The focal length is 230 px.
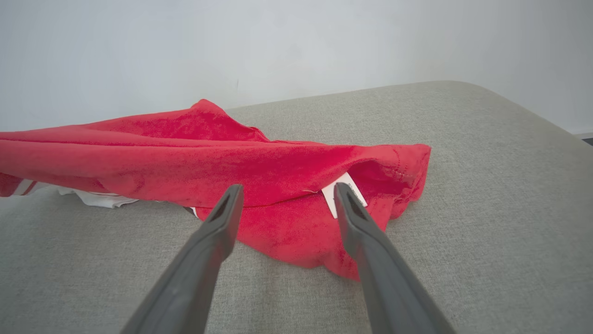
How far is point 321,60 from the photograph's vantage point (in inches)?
21.64

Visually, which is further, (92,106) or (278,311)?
(92,106)

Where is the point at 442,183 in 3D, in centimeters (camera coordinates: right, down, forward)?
(13.7, 0.0, 21.3)

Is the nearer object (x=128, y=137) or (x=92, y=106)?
(x=128, y=137)

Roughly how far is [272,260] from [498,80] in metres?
0.770

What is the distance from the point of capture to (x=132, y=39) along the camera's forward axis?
50.6cm

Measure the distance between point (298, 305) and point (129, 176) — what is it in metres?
0.183

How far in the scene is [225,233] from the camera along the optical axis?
86mm

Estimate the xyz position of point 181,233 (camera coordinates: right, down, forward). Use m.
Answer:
(-0.102, 0.044, 0.201)

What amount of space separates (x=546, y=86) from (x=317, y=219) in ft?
2.779

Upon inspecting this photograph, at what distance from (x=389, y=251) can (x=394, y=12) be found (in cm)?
61.0

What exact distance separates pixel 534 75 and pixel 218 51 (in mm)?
828

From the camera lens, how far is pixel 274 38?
0.517 meters

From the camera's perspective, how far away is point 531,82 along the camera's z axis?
0.593 m

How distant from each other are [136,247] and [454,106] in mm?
427

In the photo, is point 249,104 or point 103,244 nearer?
point 103,244

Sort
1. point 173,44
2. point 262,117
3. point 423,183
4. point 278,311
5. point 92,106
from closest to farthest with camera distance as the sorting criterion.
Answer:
1. point 278,311
2. point 423,183
3. point 262,117
4. point 173,44
5. point 92,106

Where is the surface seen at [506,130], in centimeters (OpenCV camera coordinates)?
(25.7, -6.6, 27.1)

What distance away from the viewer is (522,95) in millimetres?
616

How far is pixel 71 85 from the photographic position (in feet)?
1.822

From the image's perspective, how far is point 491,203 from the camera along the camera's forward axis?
19.2 cm

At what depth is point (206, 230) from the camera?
0.082 meters

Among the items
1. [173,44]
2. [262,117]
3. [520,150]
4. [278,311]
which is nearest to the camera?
[278,311]
